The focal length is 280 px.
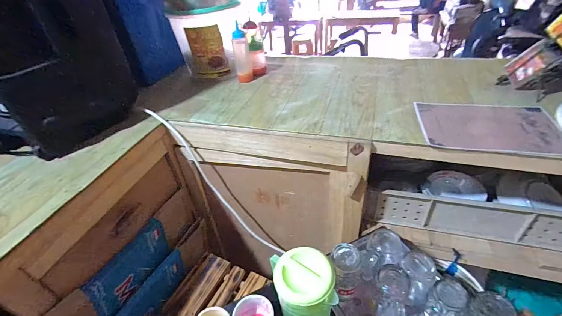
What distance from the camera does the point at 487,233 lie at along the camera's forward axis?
2.546 ft

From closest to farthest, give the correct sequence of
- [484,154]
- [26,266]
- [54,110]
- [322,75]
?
[26,266] → [484,154] → [54,110] → [322,75]

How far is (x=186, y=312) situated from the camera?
78.1 cm

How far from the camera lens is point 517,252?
2.436 feet

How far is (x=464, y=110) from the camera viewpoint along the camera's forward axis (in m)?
0.736

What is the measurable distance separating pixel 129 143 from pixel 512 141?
3.051ft

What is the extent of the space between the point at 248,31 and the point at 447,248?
3.086ft

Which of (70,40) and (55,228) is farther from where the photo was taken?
(70,40)

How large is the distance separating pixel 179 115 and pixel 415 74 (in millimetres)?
779

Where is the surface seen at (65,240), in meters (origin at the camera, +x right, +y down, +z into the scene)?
(-0.449, 0.172, 0.577)

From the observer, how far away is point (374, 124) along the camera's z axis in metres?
0.701

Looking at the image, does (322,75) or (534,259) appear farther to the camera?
(322,75)

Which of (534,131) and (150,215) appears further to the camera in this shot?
(150,215)

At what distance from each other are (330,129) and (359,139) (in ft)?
0.251

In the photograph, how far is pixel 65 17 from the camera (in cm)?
67.5

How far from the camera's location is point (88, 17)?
719 mm

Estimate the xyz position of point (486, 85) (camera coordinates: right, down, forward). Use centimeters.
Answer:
(61.3, -21.8, 82.5)

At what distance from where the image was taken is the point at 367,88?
86.8cm

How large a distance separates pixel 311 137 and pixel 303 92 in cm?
25.2

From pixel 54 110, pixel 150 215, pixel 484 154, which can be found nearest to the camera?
pixel 484 154

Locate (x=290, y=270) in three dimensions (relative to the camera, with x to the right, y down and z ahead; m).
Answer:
(0.018, 0.207, 0.511)

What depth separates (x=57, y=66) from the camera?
2.233 feet

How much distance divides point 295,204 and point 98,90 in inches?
26.14
